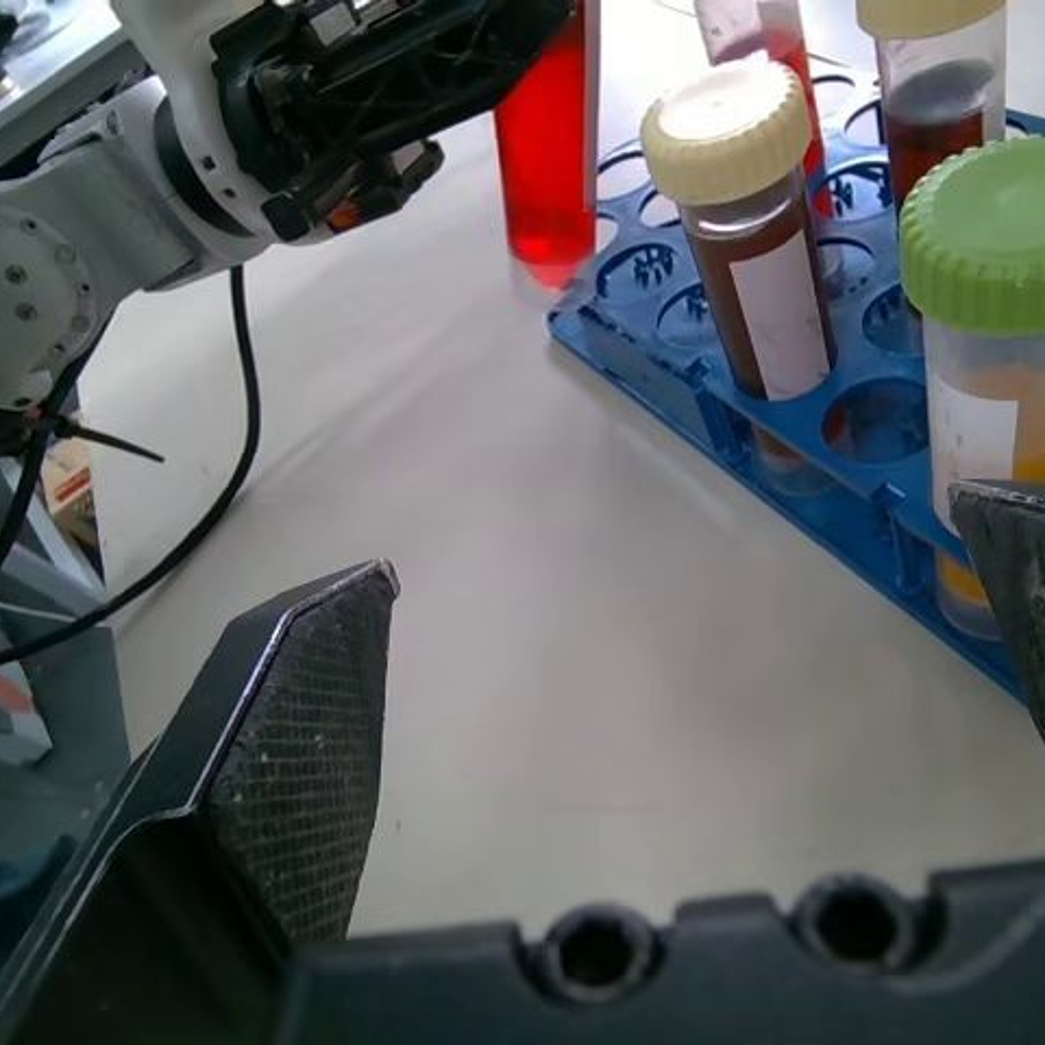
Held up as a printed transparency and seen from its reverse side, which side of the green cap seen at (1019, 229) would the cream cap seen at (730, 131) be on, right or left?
right
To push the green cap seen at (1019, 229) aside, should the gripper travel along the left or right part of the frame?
right
